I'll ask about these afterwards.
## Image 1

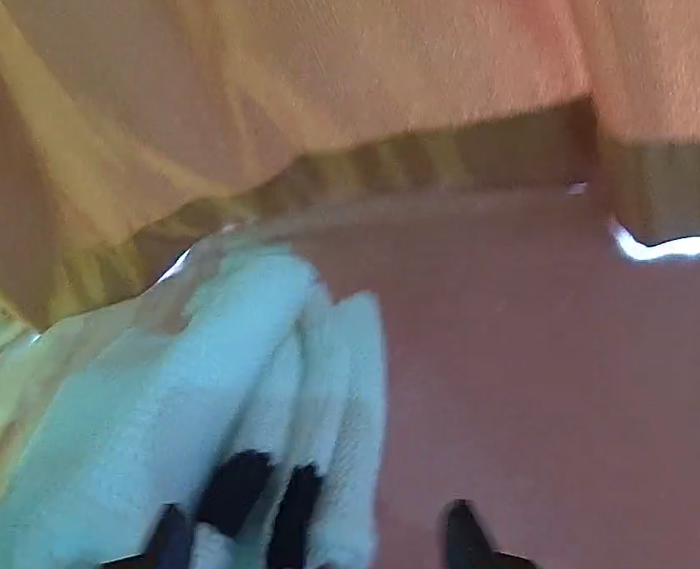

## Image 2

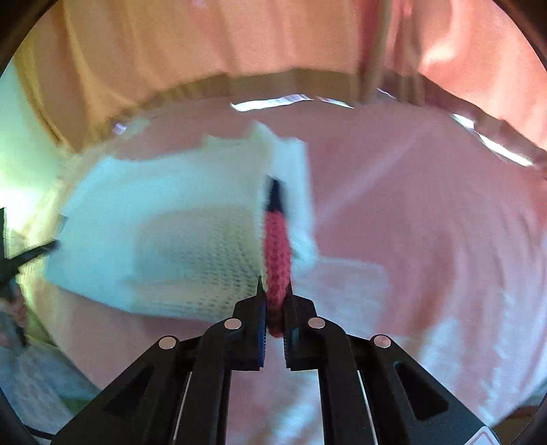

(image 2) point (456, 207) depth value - 6.6 in
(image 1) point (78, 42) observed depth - 13.7 in
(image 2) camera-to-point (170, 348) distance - 2.4 in
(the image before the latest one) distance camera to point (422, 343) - 12.7 in
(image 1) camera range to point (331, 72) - 13.5 in
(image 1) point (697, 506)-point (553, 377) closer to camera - point (697, 506)
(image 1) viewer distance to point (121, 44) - 13.8 in
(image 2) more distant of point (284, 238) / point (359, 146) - point (359, 146)
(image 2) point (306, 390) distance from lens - 4.4 in
